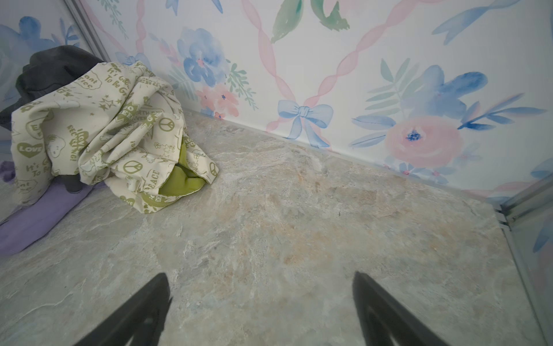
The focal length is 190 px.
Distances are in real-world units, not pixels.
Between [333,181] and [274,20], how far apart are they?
1.142ft

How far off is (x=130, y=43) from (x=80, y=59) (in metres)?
0.207

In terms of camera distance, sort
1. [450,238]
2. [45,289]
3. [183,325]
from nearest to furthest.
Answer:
[183,325], [45,289], [450,238]

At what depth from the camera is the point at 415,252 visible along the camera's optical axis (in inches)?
14.01

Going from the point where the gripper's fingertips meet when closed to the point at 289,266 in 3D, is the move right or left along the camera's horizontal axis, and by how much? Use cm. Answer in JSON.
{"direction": "right", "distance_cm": 4.8}

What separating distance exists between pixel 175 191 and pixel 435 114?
21.30 inches

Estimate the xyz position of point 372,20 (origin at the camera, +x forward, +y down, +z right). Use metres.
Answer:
(0.338, -0.249, 0.194)

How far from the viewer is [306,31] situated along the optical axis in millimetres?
386

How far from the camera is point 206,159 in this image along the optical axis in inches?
17.19

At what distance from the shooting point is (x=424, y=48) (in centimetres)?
33.5

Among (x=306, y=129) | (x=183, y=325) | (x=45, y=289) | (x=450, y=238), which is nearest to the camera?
(x=183, y=325)

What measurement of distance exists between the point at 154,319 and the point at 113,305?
0.320m

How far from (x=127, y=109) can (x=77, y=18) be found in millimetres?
450

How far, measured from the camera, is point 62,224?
1.253 ft

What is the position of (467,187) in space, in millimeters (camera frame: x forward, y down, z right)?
(457, 32, 488)

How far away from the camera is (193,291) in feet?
1.031

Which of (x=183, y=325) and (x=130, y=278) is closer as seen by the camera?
(x=183, y=325)

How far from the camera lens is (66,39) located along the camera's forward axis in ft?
1.859

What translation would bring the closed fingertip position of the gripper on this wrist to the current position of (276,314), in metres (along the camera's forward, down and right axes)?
(0.202, 0.153, 0.023)

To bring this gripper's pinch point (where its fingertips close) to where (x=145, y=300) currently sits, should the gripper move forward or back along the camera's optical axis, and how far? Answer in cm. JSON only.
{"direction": "back", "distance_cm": 1.9}

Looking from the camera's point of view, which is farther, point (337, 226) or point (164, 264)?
point (337, 226)

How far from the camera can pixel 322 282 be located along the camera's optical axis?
0.325m

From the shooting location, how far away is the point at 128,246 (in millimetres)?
357

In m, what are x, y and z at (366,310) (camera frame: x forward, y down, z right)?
(0.082, 0.055, 0.045)

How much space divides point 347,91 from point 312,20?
0.151 m

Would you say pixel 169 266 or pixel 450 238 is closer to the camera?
pixel 169 266

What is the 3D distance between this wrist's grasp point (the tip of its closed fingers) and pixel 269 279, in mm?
261
